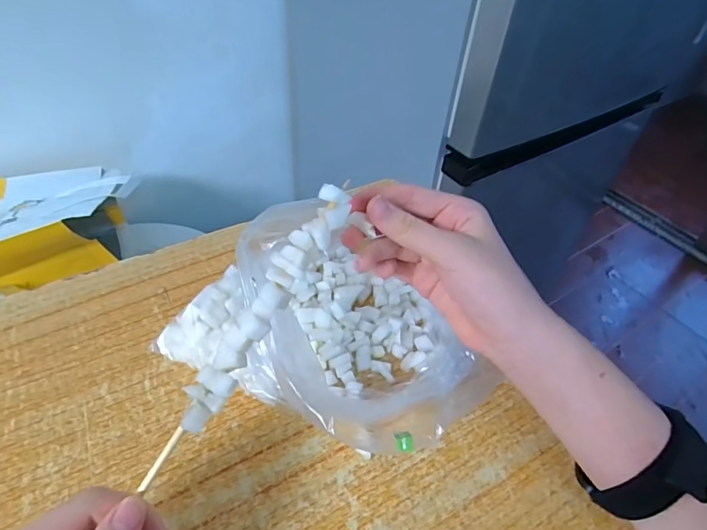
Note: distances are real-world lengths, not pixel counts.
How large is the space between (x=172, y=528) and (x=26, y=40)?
855mm

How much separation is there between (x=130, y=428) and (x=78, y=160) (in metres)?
0.768

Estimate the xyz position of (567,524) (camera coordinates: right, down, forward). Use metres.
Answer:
(0.136, 0.166, 0.286)

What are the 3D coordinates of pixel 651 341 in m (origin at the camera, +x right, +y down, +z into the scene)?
(0.958, 0.248, 1.457)

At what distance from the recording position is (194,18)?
2.843 feet

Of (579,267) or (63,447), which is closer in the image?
(63,447)

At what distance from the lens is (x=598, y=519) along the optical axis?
28.9 cm

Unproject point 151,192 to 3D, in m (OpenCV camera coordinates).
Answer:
(-0.461, -0.164, 0.986)

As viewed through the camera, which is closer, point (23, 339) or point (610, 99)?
point (23, 339)

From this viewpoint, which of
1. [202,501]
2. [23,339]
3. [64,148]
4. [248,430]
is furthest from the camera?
[64,148]

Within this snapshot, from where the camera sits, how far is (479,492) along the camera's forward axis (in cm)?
29.6

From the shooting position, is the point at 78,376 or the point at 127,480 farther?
the point at 78,376

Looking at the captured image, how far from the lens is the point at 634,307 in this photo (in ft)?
5.109

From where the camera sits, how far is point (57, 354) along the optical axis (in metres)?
0.345

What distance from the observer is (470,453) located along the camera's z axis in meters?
0.313

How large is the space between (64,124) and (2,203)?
18.9cm

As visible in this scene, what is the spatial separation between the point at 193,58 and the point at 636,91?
3.466 feet

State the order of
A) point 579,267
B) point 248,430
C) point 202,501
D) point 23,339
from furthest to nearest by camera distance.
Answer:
point 579,267 > point 23,339 > point 248,430 > point 202,501

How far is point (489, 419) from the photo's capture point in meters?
0.332

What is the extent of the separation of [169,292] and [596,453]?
345mm

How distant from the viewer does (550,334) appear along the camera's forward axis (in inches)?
9.66

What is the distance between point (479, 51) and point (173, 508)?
592 millimetres

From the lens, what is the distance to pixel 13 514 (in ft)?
0.877
